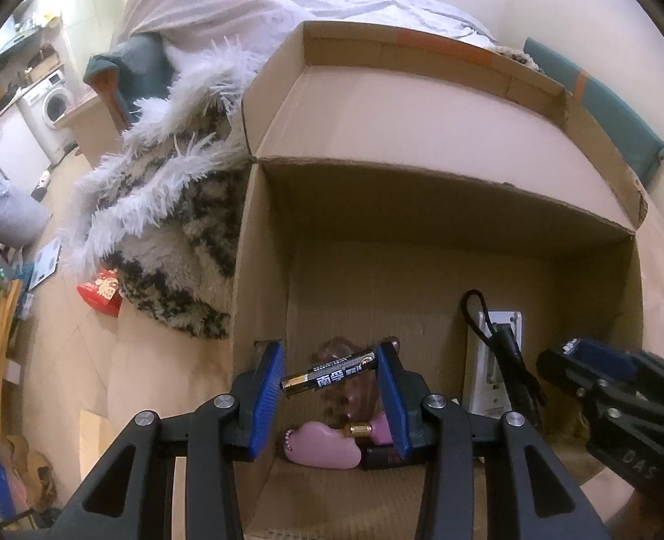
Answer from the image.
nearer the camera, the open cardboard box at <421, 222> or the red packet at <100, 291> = open cardboard box
